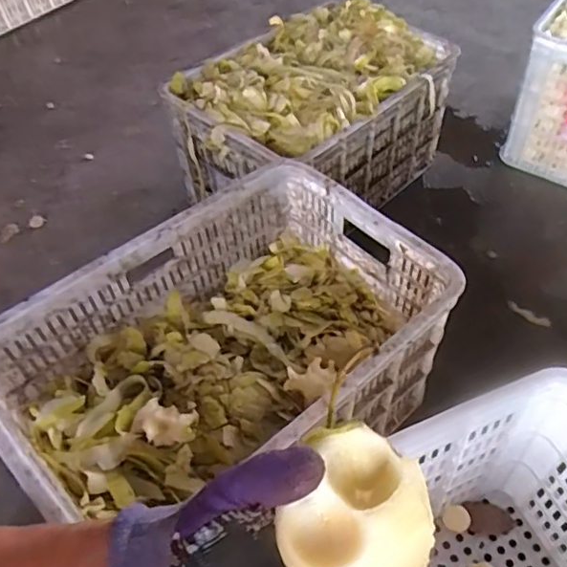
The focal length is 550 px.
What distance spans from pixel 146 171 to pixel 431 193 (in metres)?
0.63

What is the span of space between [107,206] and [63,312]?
0.54 metres

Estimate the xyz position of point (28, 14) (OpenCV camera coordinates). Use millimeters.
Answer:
(-773, -819, 1795)

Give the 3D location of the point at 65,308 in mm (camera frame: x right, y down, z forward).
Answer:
(-270, 32, 715)

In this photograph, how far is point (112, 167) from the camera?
129.9 centimetres

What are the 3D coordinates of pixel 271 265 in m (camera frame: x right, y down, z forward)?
(-0.018, -0.029, 0.903)

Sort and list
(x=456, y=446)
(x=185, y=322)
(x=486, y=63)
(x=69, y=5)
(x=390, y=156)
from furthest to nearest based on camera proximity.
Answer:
(x=69, y=5)
(x=486, y=63)
(x=390, y=156)
(x=185, y=322)
(x=456, y=446)

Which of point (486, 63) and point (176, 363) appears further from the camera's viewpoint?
point (486, 63)

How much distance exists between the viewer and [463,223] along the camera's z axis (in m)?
1.16

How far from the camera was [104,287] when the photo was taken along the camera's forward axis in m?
0.74

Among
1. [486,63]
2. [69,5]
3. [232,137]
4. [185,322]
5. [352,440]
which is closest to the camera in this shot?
[352,440]

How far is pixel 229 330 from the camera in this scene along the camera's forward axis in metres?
0.82

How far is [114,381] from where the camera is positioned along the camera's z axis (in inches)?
30.01

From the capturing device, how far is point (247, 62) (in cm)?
108.4

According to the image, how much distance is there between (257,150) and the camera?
0.95 meters

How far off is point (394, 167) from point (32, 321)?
2.505 feet

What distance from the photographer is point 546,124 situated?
1158 millimetres

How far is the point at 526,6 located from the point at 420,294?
153.5 centimetres

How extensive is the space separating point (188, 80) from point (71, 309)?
0.54 metres

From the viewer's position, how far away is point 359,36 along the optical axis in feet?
3.68

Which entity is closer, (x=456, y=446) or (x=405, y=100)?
(x=456, y=446)

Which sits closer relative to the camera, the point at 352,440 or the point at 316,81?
the point at 352,440

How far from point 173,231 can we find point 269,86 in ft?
1.26
